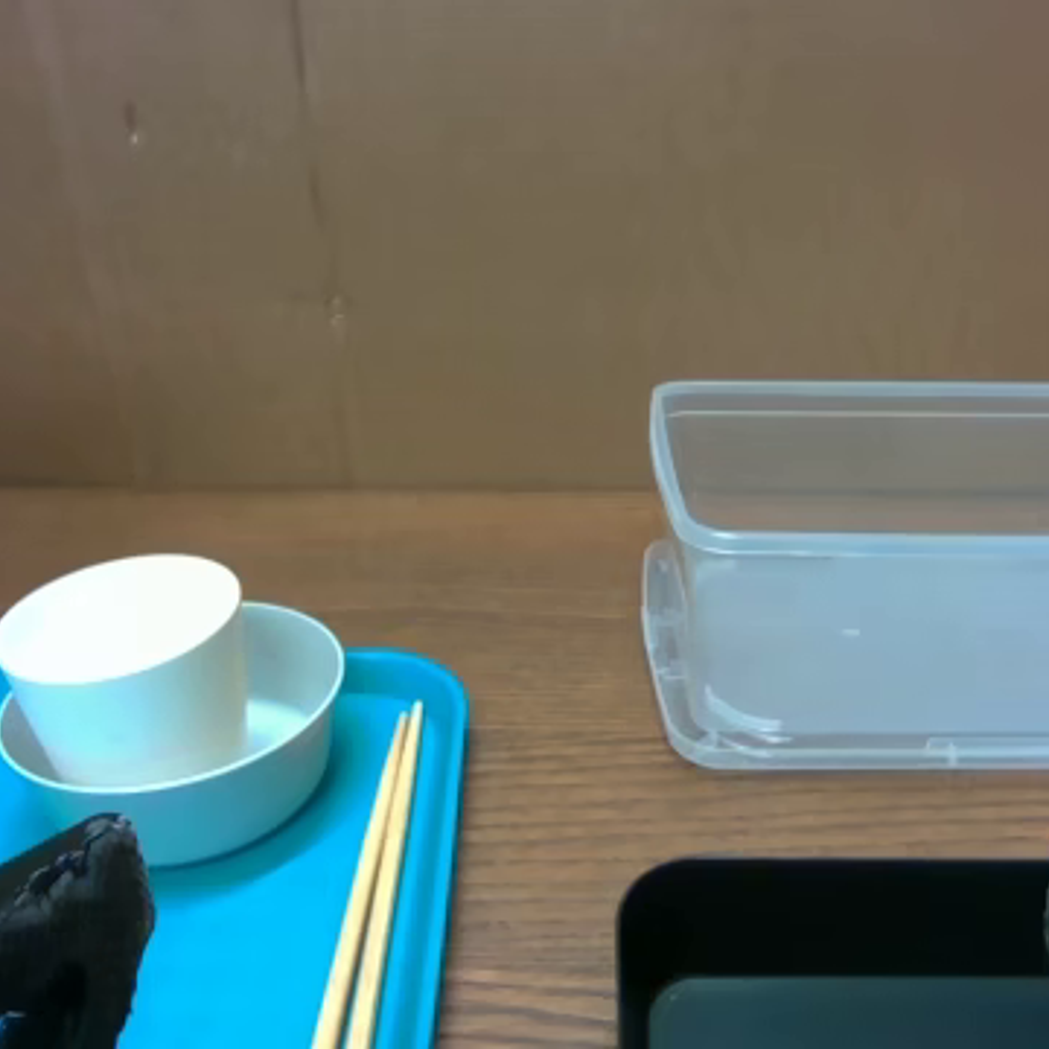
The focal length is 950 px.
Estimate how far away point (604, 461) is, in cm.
63.7
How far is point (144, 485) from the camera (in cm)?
64.3
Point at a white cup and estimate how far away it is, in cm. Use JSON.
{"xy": [120, 657], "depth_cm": 30.6}
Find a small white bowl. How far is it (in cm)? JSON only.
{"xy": [205, 814], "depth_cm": 32.2}
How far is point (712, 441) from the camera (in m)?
0.49
